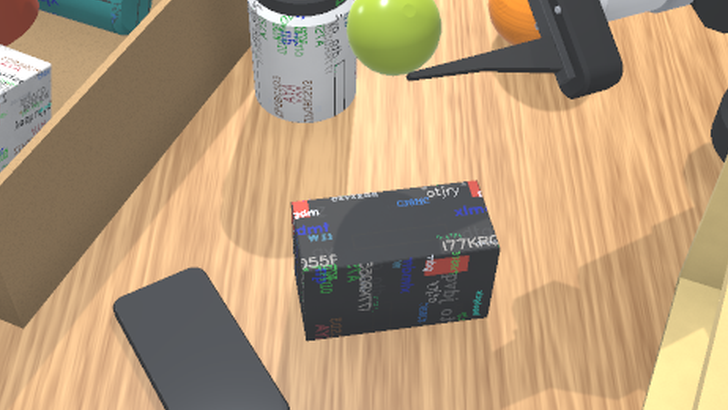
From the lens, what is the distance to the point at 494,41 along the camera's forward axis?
91.0 centimetres

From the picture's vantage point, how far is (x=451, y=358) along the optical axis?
2.242 feet

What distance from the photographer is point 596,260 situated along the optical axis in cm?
74.3

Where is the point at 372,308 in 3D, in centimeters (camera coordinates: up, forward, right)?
(-6.8, 67.5, 0.6)

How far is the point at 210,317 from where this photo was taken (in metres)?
0.69

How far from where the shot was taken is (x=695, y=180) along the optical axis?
2.624 ft

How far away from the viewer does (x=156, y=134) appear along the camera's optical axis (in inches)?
31.01

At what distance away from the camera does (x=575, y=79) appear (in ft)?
2.28

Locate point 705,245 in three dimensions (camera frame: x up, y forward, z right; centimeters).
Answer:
(-2.7, 68.7, 22.5)

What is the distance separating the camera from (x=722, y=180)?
0.64m

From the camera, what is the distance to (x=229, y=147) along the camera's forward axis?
815 millimetres
